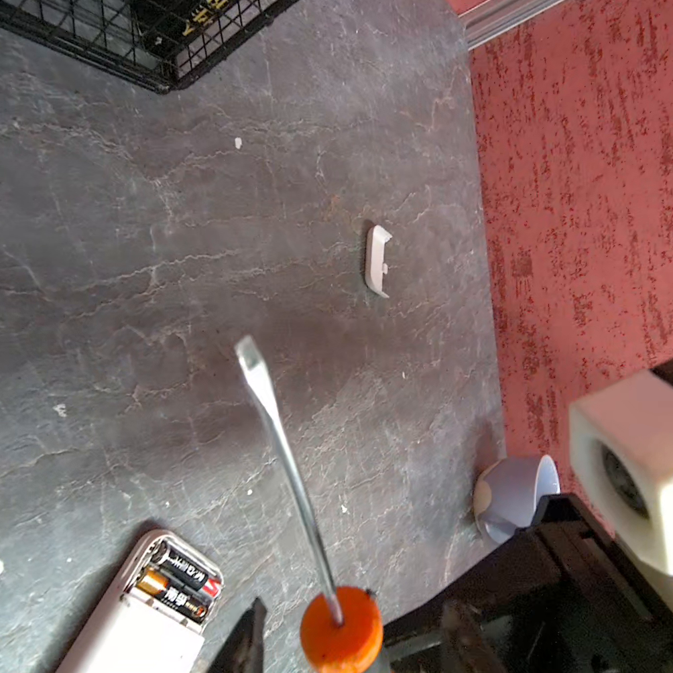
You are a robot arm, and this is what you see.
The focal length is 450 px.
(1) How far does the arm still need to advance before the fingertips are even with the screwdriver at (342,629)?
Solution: The approach-axis offset between the TCP and the screwdriver at (342,629) is 0.8 cm.
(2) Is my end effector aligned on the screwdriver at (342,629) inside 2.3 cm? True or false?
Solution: True
